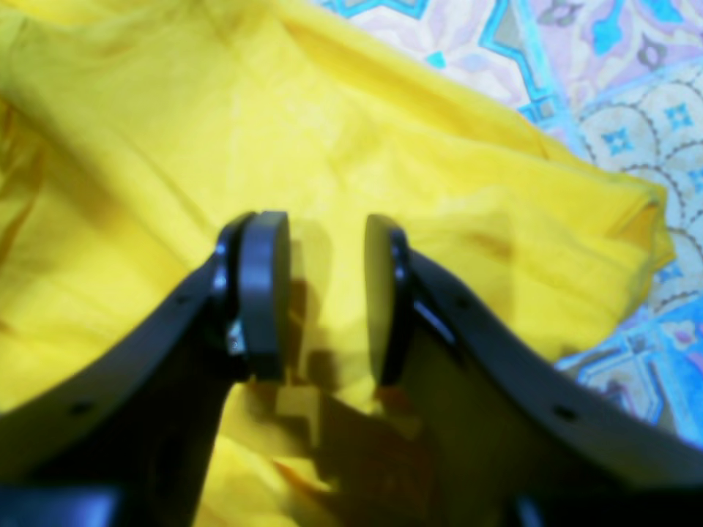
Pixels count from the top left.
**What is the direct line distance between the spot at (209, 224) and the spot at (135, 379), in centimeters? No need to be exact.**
8 centimeters

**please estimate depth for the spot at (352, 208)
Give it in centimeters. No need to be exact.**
14 centimeters

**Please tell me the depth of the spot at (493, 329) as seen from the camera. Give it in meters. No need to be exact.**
0.07 meters

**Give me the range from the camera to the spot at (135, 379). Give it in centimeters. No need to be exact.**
6 centimeters

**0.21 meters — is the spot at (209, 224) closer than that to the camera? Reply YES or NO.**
YES

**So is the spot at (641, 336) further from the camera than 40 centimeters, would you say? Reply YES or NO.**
NO

